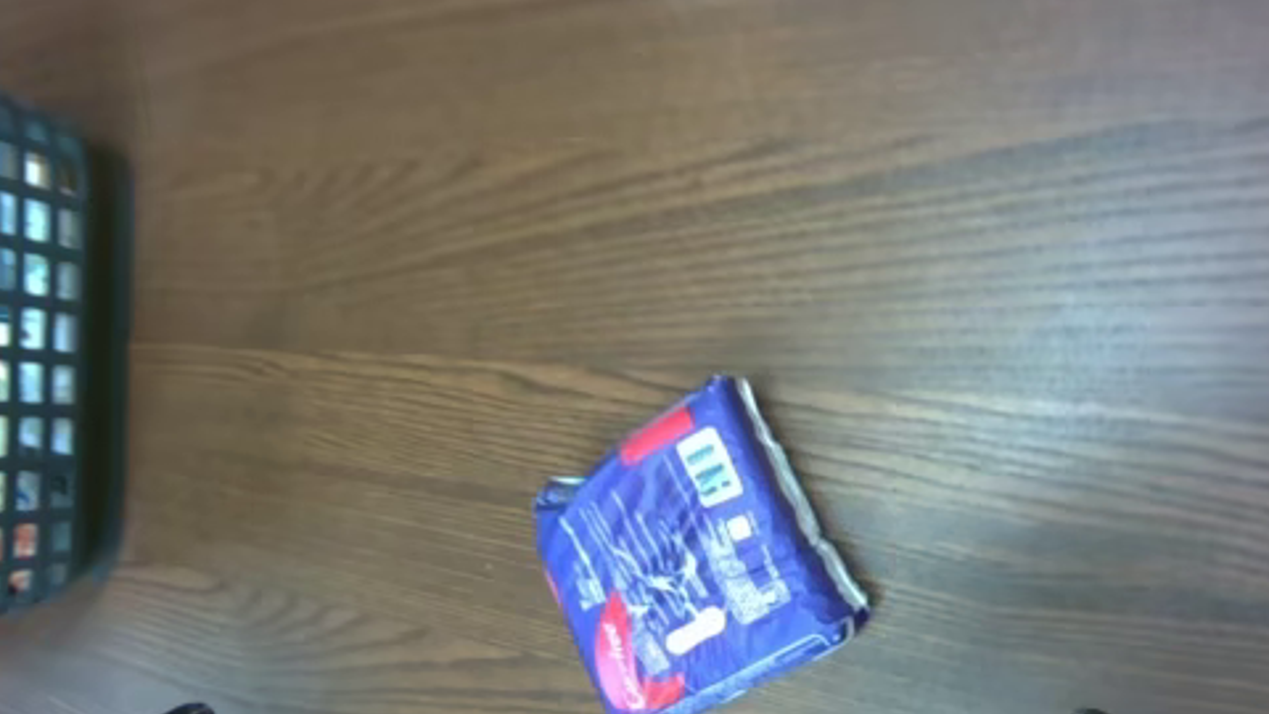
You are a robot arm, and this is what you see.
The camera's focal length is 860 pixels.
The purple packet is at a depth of 37.8 cm.
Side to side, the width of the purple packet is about 12.6 cm.
